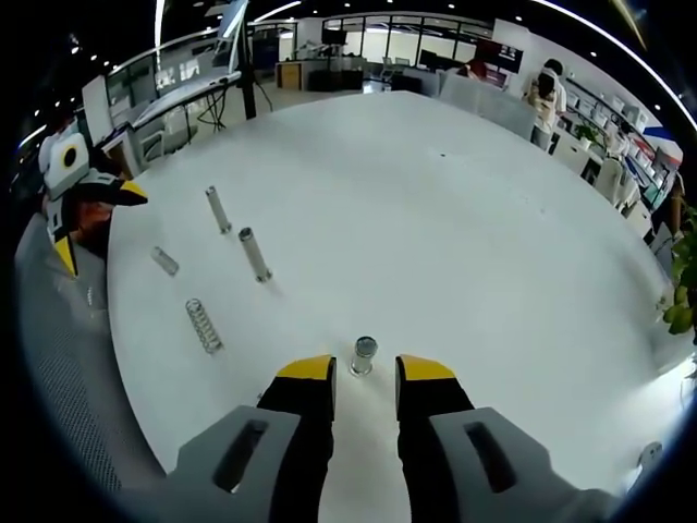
farther from camera: the spot at pixel (x=192, y=251) or the spot at pixel (x=310, y=117)? The spot at pixel (x=310, y=117).
How far into the scene is the spot at pixel (x=269, y=369), counting from the camera? 14.9cm.
How far back from the lens is the spot at pixel (x=266, y=284)? 19.6cm.
Give me the depth of the spot at pixel (x=243, y=239). 15.6cm.
